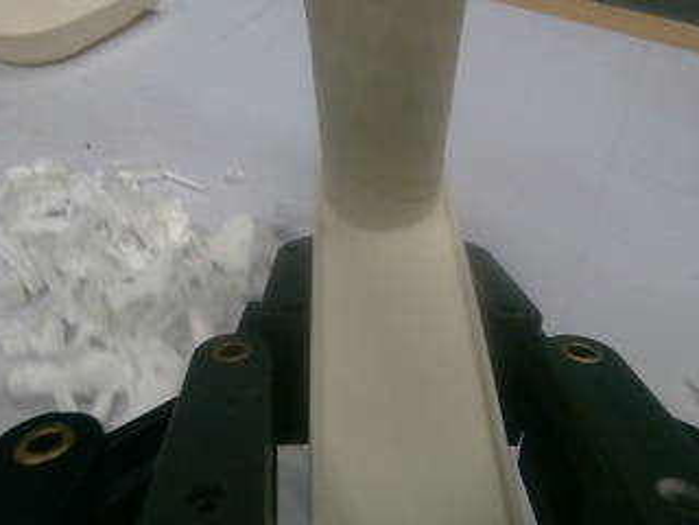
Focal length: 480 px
The point at [593, 71] — depth?
30cm
Tell me the distance between the camera and the point at [49, 149].
23cm
depth of the point at [60, 90]
26cm
How much distance separates the camera from the point at [612, 292]?
19cm
Please report the distance between the lens and the point at [472, 154].
24cm
